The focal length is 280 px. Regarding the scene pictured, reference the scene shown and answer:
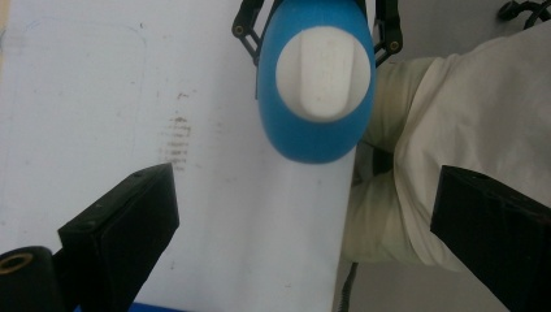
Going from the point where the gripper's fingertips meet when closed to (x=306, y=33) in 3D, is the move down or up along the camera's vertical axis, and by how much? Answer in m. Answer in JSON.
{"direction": "up", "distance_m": 0.050}

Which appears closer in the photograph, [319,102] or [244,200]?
[319,102]

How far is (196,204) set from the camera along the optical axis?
38.8cm

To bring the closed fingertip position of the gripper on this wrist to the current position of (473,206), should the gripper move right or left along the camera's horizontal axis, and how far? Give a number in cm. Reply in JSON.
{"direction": "right", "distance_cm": 4.3}

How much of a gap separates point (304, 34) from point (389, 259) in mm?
543

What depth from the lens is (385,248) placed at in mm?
524

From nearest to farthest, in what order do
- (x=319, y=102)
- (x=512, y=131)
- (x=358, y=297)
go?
1. (x=319, y=102)
2. (x=512, y=131)
3. (x=358, y=297)

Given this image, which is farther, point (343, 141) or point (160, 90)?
point (160, 90)

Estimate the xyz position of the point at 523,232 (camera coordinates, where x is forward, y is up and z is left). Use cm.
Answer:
(6.1, -1.7, -5.4)

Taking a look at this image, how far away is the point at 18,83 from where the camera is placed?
39.5 centimetres

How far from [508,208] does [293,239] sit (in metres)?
0.34

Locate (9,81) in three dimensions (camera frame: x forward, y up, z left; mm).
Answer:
(396, 106, 376)

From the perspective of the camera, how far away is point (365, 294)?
1.01m

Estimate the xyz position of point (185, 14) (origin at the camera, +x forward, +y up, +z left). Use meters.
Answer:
(0.384, 0.194, 0.124)

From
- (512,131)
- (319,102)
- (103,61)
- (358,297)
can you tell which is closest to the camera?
(319,102)

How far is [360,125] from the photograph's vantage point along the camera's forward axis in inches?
4.71

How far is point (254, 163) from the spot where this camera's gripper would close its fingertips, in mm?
275

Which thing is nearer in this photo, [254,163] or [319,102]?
[319,102]

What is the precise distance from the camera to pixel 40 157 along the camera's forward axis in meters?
0.40

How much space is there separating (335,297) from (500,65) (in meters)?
0.41

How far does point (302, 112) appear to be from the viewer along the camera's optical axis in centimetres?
9.7

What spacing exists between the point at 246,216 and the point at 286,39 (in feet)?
1.01

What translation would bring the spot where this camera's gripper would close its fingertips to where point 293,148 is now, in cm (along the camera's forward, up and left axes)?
(1.1, 1.1, 0.2)

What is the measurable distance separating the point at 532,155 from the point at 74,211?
602 millimetres

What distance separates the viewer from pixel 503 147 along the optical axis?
368mm

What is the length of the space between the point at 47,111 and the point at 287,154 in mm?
425

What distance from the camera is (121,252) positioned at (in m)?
0.07
